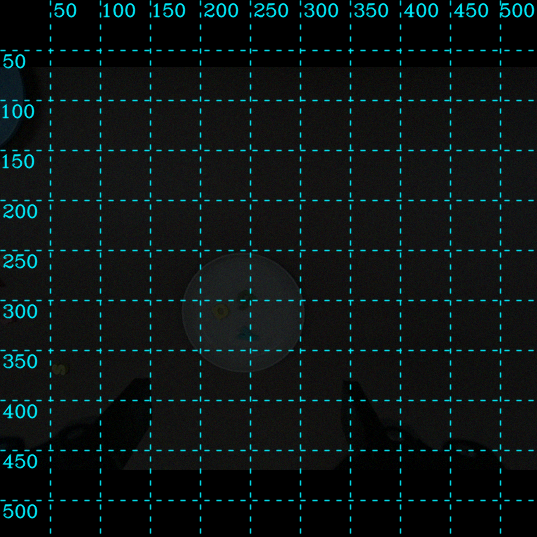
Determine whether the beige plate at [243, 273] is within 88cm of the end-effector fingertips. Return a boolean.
True
